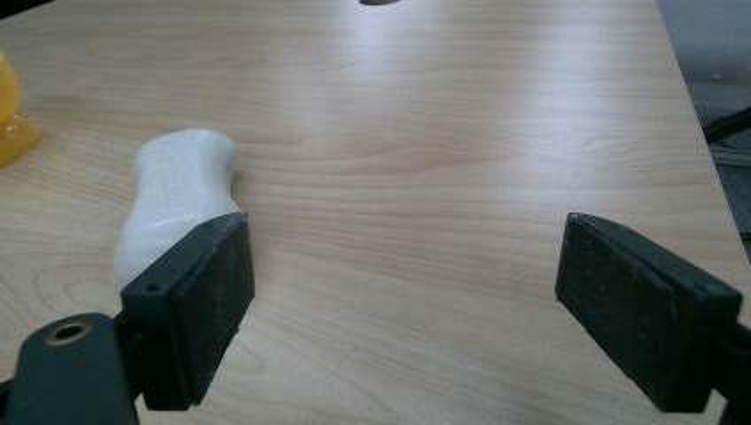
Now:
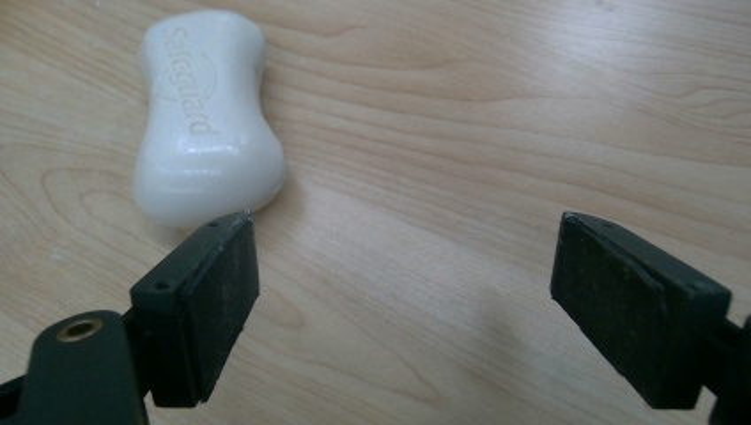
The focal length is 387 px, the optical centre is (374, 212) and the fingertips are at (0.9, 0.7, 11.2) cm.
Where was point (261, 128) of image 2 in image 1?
[228, 201]
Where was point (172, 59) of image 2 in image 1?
[158, 161]
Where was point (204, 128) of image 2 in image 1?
[178, 202]
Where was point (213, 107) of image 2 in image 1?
[187, 188]
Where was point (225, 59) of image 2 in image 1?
[200, 156]
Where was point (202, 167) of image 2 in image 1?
[174, 231]
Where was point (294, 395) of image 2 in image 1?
out of view
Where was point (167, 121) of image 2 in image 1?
[148, 202]
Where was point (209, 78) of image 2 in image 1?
[186, 170]
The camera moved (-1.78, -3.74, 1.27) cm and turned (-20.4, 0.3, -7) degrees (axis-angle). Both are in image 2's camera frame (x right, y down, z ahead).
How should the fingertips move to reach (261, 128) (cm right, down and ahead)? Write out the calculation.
Same point in image 1: (228, 201)
Lens distortion: small
Without the rotation = (228, 201) rotated by (20.4, -0.3, 7) degrees = (224, 35)
Disparity in y = 35 - 128 = -93 px
Pixels from centre = 35 - 212 = -177 px
Depth = (focal length × move down - pixels from centre × move ahead) / disparity = (387 × (-3.74) - (-177) × 1.27) / (-93) = (-1447.38 - (-224.79)) / (-93) = -1222.59 / (-93) = 13.1 cm
Right of the camera = (x - centre x) × depth / focal length = (261 - 374) × 13.1 / 387 = -3.8 cm
Down from the camera = (y - centre y) × depth / focal length = (128 - 212) × 13.1 / 387 = -2.8 cm
Offset = (right, down, depth) - fingertips = (-3.8, -2.8, 13.1) - (0.9, 0.7, 11.2) = (-4.7, -3.5, 1.9) cm
Is that point where the fingertips would close? no
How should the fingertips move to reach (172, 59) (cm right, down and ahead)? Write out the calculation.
Same point in image 1: (158, 161)
Lens distortion: small
Without the rotation = (158, 161) rotated by (20.4, -0.3, 7) degrees = (144, -25)
Disparity in y = -25 - 59 = -84 px
Pixels from centre = -25 - 212 = -237 px
Depth = (focal length × move down - pixels from centre × move ahead) / disparity = (387 × (-3.74) - (-237) × 1.27) / (-84) = (-1447.38 - (-300.99)) / (-84) = -1146.39 / (-84) = 13.6 cm
Right of the camera = (x - centre x) × depth / focal length = (172 - 374) × 13.6 / 387 = -7.1 cm
Down from the camera = (y - centre y) × depth / focal length = (59 - 212) × 13.6 / 387 = -5.4 cm
Offset = (right, down, depth) - fingertips = (-7.1, -5.4, 13.6) - (0.9, 0.7, 11.2) = (-8.0, -6.1, 2.4) cm
Is that point where the fingertips would close? no
